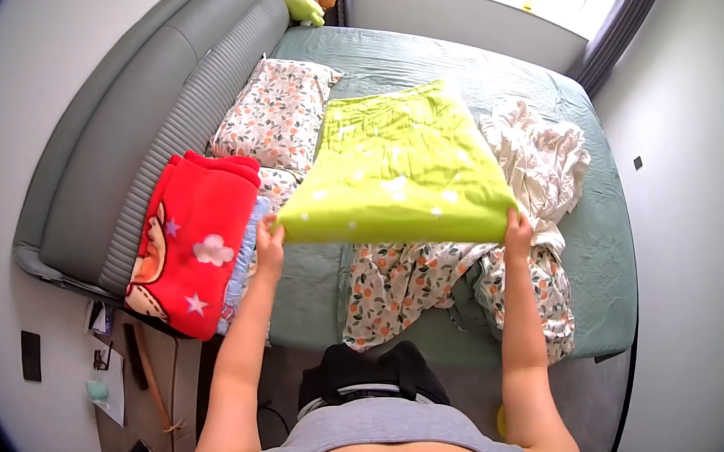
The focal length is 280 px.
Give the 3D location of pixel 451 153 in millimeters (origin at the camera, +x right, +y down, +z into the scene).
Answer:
(212, -171, 623)

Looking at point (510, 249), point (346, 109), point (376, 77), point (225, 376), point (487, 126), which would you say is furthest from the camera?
point (376, 77)

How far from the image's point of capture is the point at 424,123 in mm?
722

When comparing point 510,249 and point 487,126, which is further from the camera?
point 487,126

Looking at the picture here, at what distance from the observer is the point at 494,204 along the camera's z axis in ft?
1.715

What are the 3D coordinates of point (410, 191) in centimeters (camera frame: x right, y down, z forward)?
(9.9, -7.1, 56.8)

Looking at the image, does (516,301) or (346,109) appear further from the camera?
(346,109)

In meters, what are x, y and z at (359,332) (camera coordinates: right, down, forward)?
(-0.011, 0.357, 0.892)

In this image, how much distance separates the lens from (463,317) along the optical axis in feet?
2.931

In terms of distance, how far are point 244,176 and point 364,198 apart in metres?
0.480

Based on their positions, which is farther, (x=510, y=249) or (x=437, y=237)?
(x=437, y=237)

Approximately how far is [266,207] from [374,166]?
0.459 meters

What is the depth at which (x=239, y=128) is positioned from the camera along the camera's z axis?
41.31 inches

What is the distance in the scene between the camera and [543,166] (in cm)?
97.7

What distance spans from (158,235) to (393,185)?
0.720 metres

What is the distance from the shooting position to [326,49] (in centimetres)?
137.7

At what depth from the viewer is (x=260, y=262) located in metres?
0.502

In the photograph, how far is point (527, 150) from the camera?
1.025m

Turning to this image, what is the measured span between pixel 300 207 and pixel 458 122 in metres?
0.472

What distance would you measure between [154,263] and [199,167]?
0.343m

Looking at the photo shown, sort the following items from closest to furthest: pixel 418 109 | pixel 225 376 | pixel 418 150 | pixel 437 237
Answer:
pixel 225 376
pixel 437 237
pixel 418 150
pixel 418 109

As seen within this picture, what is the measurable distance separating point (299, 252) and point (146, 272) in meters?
0.551

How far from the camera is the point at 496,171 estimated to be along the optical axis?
0.569 metres
